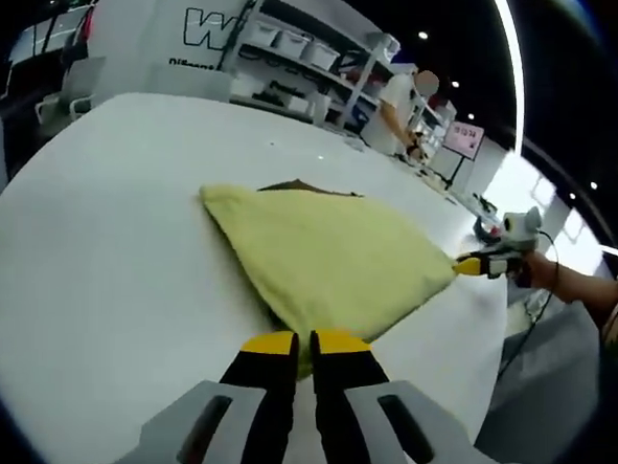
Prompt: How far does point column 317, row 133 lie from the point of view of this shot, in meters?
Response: Approximately 0.916 m.

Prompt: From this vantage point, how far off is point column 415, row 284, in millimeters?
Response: Approximately 223 mm.

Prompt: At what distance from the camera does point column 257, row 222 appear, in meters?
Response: Approximately 0.200 m.

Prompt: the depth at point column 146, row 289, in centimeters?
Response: Approximately 11.0 cm.

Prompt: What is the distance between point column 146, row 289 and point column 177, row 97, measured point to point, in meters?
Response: Approximately 0.856 m.

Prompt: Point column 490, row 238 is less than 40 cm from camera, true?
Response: No.

